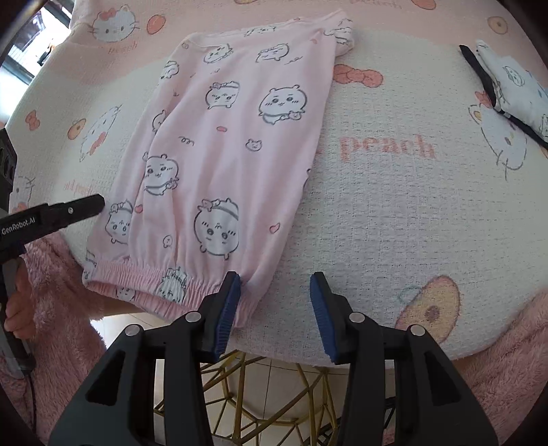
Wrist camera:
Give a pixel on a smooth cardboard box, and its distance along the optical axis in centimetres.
I can't find the smooth cardboard box in this picture.

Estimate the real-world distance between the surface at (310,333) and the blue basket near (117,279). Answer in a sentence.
The camera can't see the blue basket from here.

How far would I have to move to get from the surface at (289,284) to the cartoon-print cloth near (394,206) in a straight line? Tell me briefly.
8.9 centimeters

